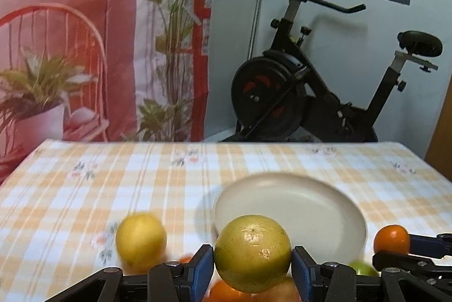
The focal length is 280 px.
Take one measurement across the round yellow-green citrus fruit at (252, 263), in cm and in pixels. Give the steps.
Actual span ≈ 4.3 cm
Edge pixels: (252, 215), (252, 293)
Span in pixels = 293 - 215 = 78 px
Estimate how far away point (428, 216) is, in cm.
40.7
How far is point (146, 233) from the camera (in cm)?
26.7
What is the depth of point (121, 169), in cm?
44.5
